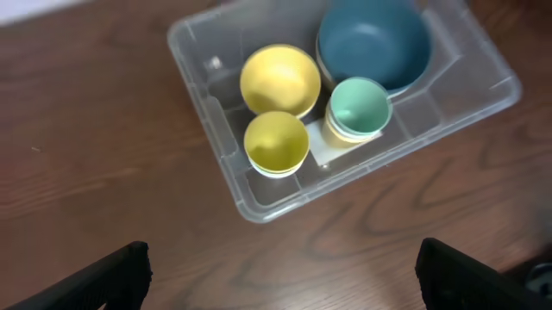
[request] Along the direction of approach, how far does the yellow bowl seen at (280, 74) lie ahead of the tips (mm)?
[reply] 395
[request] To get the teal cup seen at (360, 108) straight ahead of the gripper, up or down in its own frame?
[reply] down
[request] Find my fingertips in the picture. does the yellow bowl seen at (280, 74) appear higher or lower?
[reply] higher
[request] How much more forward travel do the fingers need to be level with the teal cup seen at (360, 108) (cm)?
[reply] 33
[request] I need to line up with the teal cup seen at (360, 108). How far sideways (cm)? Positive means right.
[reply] 12
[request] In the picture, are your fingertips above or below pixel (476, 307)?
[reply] above
